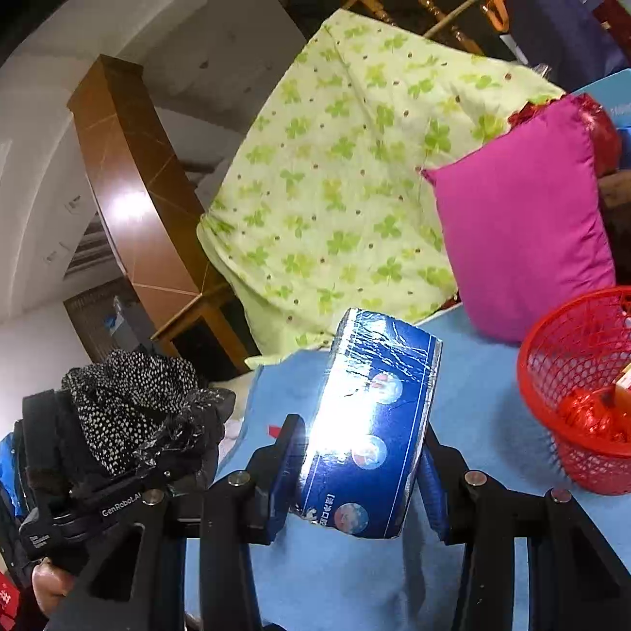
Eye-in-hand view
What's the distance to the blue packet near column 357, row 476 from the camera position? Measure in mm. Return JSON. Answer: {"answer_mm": 95}
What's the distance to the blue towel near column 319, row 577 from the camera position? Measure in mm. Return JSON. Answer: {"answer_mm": 288}
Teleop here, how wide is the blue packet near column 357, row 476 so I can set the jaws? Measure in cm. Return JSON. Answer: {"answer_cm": 3.9}
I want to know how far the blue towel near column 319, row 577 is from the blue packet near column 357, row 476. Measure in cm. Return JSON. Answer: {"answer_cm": 31.8}
